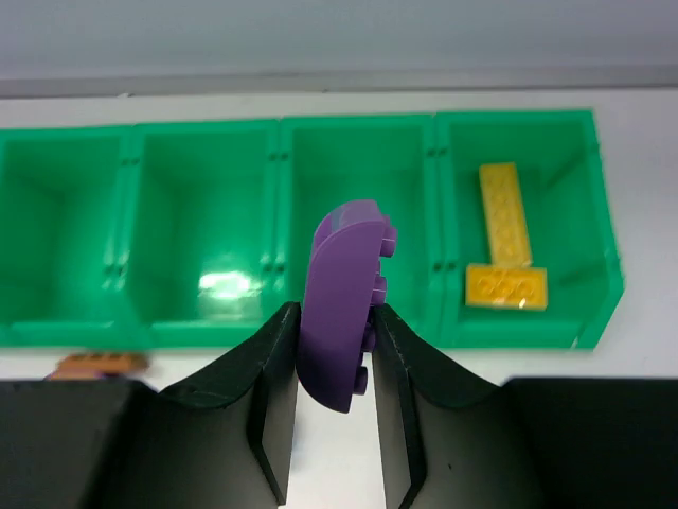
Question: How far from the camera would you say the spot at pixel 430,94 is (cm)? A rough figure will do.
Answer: 42

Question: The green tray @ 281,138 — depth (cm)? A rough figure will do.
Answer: 32

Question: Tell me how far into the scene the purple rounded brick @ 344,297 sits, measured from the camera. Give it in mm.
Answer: 121

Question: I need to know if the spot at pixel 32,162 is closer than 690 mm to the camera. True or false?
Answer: True

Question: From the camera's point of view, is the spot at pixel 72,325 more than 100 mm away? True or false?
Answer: True

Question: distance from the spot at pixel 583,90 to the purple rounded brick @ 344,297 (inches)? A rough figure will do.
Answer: 16

